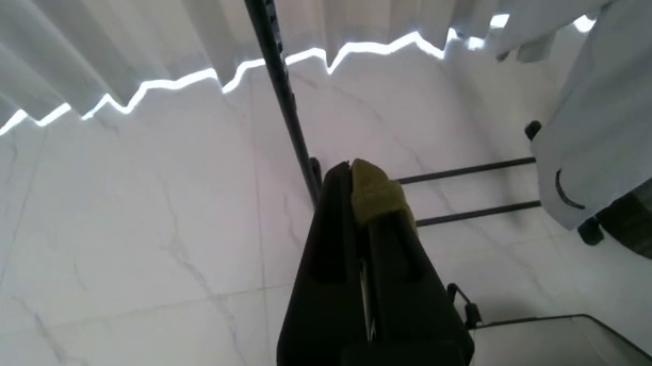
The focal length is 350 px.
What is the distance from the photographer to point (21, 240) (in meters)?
1.095

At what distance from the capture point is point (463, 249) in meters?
0.958

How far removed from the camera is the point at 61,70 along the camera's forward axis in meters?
1.162

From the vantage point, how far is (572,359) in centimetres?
60.7

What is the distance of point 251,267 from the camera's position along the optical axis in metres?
0.989

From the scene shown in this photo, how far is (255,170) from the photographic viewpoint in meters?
1.136

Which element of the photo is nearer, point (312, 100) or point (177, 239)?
point (177, 239)

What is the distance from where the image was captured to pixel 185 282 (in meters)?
0.988

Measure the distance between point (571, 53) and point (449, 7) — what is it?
19.40 inches

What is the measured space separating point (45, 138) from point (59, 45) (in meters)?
0.389

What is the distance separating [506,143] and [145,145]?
4.021 feet

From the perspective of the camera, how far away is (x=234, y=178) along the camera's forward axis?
3.704ft

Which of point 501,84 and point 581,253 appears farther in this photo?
point 501,84

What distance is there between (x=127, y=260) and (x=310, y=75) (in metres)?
0.885

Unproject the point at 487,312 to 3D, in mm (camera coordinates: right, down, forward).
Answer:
(412, 331, 879)

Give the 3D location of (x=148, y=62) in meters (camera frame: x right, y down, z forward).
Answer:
(-0.644, -0.440, 1.237)

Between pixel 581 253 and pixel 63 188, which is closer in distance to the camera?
pixel 581 253

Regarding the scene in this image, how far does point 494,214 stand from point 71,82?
1477 mm

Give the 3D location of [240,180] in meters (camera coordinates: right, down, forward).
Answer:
(-0.280, -0.009, 1.125)

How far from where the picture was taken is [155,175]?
1.162 m

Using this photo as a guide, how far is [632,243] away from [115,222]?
58.66 inches
